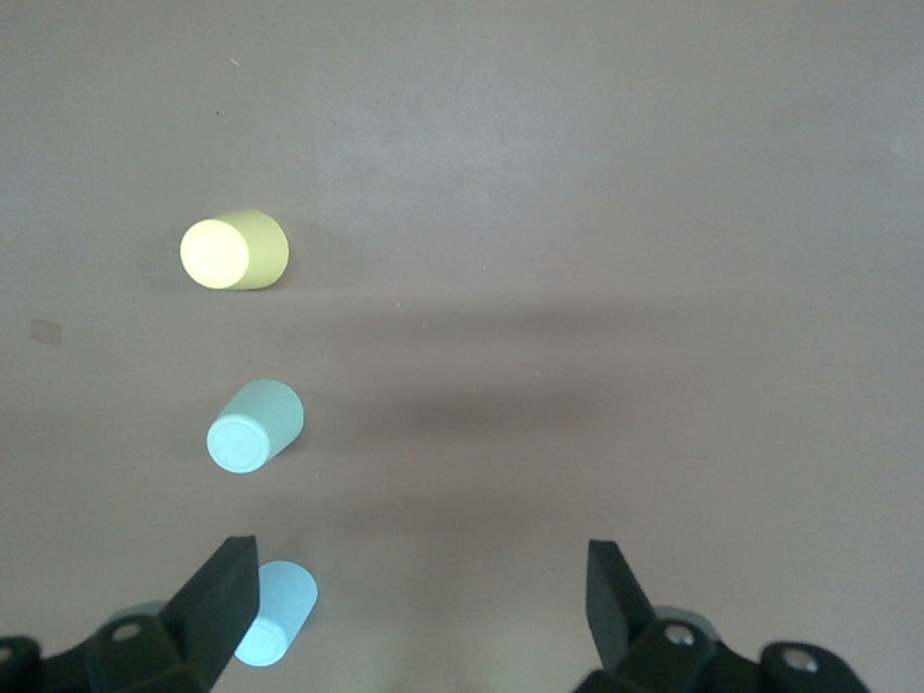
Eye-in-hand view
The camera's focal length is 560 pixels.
To touch the yellow cup, the robot must shift its gripper 17.2 centimetres left, 10.7 centimetres up and 31.0 centimetres forward.
